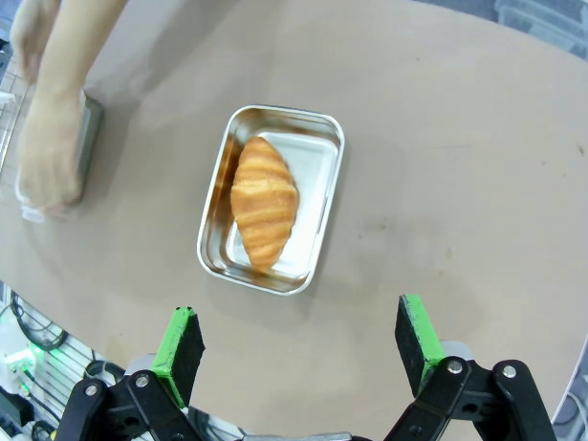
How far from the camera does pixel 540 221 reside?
32.8cm

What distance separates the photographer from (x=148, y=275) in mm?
429

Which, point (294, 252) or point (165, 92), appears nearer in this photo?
point (294, 252)

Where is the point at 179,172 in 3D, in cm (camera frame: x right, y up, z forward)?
(-14.7, 6.2, 42.9)

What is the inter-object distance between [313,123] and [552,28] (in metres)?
1.45

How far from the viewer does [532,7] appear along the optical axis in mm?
1041

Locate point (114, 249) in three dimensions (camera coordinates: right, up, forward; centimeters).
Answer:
(-25.4, -3.9, 44.6)

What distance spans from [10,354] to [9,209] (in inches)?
14.48

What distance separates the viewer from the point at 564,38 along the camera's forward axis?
39.48 inches

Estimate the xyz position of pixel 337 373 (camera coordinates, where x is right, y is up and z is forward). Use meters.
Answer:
(0.050, -0.174, 0.367)

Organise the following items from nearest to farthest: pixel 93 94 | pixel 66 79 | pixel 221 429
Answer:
pixel 66 79
pixel 93 94
pixel 221 429

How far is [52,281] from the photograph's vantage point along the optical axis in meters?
0.48

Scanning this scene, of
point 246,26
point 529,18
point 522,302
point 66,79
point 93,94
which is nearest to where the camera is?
point 66,79

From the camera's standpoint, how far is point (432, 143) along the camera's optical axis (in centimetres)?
36.2

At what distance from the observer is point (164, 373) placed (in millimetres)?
96

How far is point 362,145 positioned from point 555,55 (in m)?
0.31

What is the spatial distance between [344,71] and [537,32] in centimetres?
130.3

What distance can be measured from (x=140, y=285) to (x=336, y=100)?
0.34 meters

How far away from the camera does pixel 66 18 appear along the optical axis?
26.5 cm

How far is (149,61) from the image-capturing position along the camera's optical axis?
1.501 ft

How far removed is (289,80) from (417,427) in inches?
15.82

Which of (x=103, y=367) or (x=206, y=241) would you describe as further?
(x=103, y=367)

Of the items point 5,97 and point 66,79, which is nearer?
point 66,79
